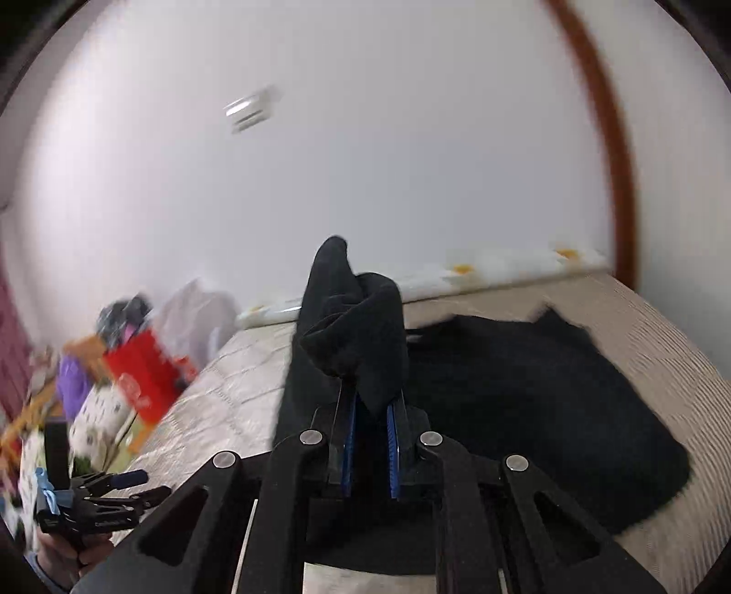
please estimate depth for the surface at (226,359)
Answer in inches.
About 22.2 inches.

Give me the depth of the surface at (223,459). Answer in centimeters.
Close to 6.3 centimeters.

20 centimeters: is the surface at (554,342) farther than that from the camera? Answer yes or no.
Yes

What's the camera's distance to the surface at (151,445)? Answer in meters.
About 0.313 meters.

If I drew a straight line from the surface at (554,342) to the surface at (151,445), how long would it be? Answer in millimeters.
About 618 millimeters apart.

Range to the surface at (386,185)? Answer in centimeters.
Maybe 57.9 centimeters.

